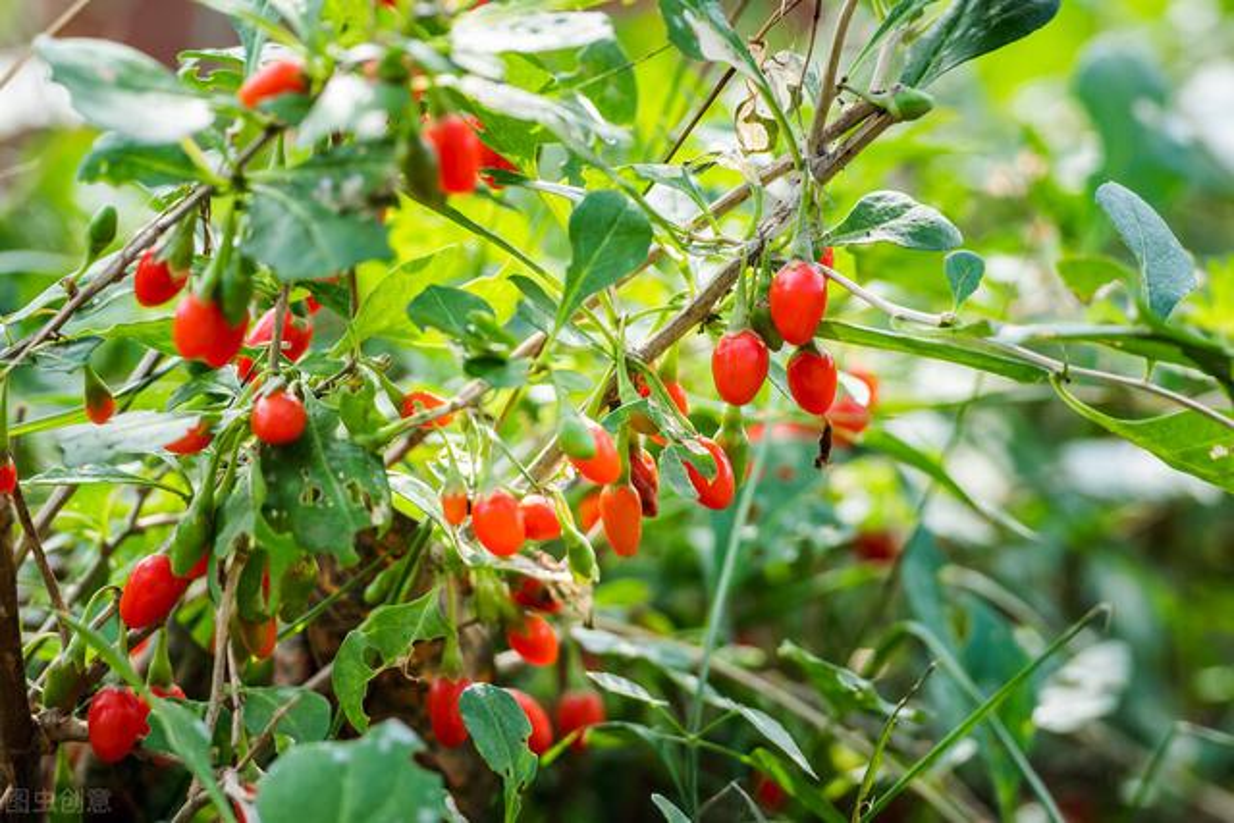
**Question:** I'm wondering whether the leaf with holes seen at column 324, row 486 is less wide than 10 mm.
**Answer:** No.

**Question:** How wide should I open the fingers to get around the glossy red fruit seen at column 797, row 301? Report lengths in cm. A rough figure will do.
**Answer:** 1 cm.

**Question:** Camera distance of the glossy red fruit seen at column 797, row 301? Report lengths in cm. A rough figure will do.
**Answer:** 35 cm.

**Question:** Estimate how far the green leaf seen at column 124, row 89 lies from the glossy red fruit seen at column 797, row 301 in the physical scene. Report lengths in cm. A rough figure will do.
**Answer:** 12 cm.

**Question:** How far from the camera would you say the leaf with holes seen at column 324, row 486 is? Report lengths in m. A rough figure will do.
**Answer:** 0.34 m.

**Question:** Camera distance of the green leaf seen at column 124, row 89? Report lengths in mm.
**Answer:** 309 mm.

